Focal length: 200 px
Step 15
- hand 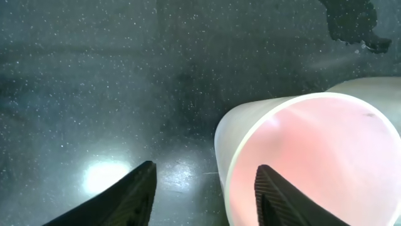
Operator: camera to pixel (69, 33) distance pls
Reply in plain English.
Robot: I'd say 0.145 m.
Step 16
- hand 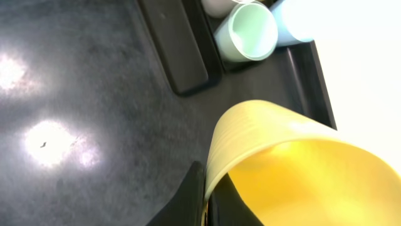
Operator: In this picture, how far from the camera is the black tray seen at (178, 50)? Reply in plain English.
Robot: It's roughly 0.336 m from the lens.
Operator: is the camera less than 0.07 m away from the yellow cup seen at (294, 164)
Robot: nope
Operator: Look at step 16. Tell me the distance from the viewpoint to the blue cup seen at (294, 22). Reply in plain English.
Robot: It's about 0.317 m away.
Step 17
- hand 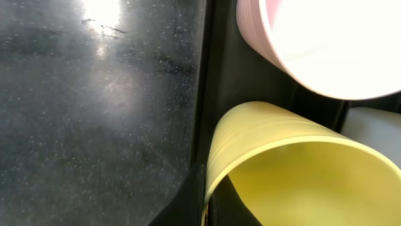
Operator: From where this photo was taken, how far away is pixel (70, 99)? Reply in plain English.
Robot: It's 0.154 m away.
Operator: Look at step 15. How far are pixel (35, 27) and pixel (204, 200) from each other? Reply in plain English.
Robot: About 0.181 m apart.
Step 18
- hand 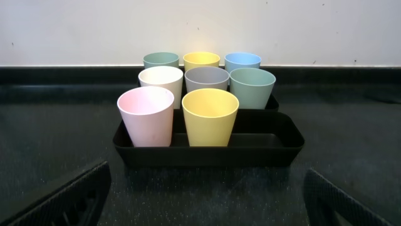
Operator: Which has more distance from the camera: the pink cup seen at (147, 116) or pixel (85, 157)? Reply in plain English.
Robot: That's pixel (85, 157).
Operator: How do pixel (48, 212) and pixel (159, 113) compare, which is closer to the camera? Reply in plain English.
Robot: Should be pixel (48, 212).
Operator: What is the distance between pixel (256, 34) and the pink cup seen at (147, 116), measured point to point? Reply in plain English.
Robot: Estimated: 0.336 m.
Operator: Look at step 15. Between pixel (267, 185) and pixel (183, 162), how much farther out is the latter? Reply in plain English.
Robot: by 0.088 m
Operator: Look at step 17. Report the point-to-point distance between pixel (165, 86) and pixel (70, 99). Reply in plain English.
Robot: Roughly 0.072 m.
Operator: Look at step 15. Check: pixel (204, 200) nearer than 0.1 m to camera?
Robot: nope
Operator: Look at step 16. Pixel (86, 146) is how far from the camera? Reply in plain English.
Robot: It's about 0.294 m away.
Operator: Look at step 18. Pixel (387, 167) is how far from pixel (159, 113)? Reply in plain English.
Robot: It's about 0.332 m.
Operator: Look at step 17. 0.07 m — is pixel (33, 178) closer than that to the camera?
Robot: nope
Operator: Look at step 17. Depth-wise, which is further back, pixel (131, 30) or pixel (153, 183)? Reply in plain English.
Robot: Pixel (153, 183) sits farther back.
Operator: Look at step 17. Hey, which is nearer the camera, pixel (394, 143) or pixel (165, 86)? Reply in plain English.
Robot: Should be pixel (394, 143).
